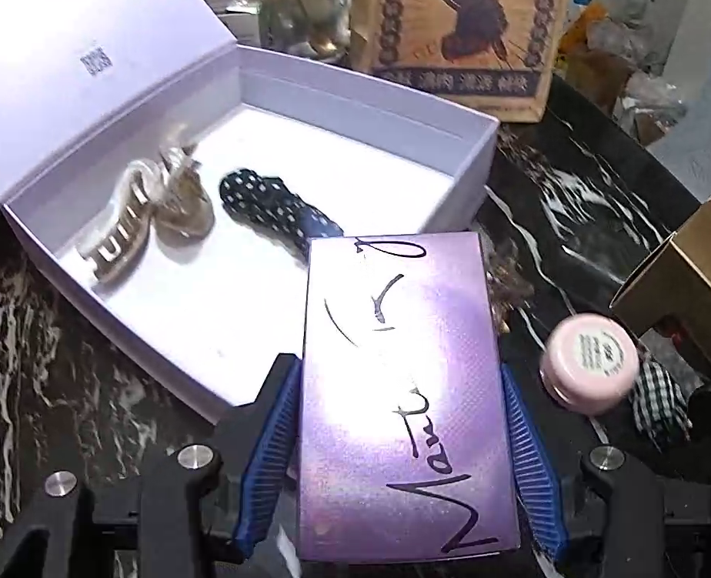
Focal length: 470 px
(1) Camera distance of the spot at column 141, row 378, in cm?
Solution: 22.8 centimetres
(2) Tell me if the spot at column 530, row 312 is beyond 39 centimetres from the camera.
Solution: no
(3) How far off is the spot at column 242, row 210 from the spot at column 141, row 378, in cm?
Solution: 11.7 centimetres
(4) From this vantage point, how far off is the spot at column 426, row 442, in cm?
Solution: 10.4 centimetres
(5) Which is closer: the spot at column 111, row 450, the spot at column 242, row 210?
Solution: the spot at column 111, row 450
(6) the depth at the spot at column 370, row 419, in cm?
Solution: 10.8 centimetres
